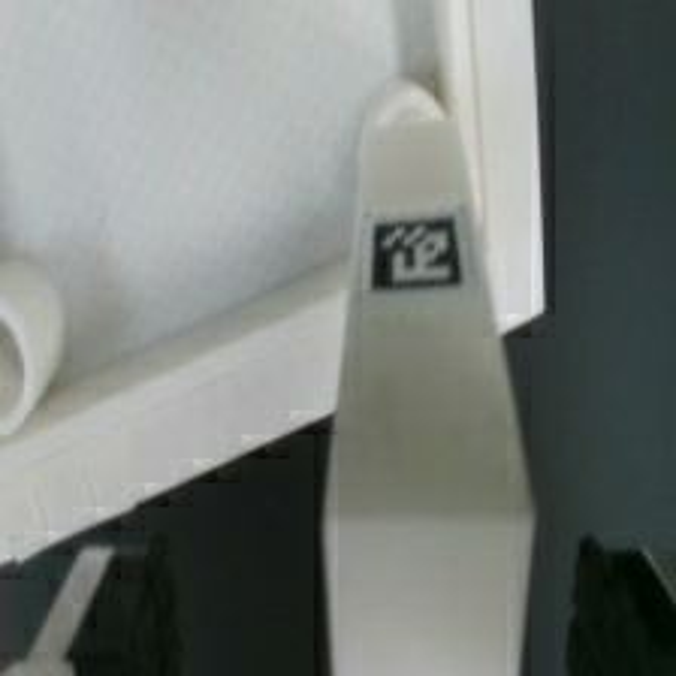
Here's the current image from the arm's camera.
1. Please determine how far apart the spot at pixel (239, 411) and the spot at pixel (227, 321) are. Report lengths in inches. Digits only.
1.0
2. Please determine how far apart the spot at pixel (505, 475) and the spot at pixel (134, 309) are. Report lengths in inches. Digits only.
6.9
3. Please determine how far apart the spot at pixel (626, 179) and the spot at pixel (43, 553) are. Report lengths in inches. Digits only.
11.3
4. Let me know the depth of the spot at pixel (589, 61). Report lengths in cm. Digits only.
20.3
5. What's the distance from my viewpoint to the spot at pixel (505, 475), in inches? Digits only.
2.9
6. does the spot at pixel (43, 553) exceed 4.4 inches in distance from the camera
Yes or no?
yes
